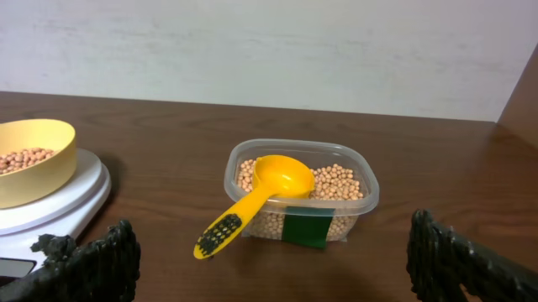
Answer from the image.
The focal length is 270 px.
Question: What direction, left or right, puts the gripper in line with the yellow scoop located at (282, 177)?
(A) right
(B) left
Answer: A

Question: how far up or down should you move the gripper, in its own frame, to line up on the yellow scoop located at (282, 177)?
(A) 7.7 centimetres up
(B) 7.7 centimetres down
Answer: B

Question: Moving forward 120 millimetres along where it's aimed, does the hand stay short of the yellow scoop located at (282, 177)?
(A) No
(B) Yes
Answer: B

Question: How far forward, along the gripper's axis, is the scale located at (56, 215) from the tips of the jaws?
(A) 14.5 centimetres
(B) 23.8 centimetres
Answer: A

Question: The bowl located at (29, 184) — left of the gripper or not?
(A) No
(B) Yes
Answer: B

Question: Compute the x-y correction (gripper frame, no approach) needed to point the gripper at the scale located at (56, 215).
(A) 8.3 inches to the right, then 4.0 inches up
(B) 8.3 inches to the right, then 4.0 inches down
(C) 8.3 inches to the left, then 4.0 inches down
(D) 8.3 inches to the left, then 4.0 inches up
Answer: C

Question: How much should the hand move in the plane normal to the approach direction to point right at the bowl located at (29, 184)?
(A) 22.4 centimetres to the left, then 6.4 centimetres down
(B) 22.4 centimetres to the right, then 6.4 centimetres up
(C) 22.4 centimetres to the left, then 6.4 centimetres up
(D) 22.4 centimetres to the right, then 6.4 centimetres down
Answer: A

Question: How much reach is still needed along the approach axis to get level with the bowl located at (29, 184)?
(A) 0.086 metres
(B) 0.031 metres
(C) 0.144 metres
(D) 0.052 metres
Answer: C

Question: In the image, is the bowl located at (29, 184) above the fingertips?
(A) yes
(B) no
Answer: A

